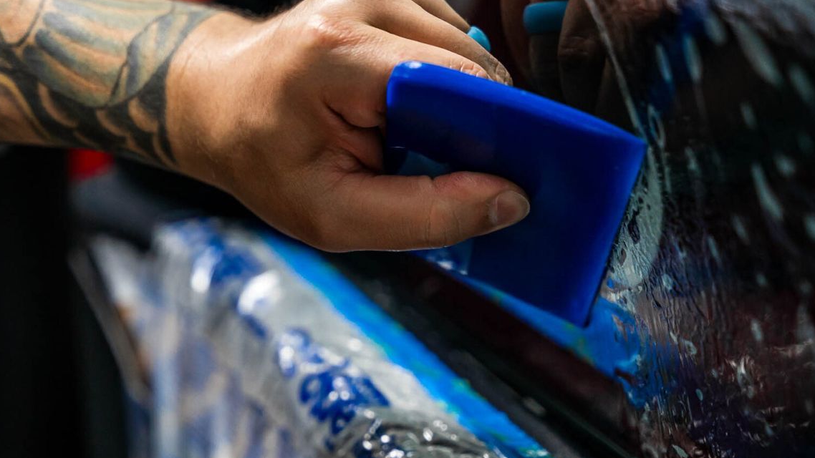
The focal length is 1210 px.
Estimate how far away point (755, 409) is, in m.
0.37
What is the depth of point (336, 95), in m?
0.38
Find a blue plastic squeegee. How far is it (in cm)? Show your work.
Pixel: (531, 158)
Opposite edges: (404, 64), (605, 268)
Size in the image = sqrt((605 - 404)^2 + (268 - 64)^2) = 286 px
Physical size: about 9.0 cm
Depth = focal length * physical size / size in the image = 1210 * 9.0 / 286 = 38.1 cm
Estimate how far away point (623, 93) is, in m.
0.39
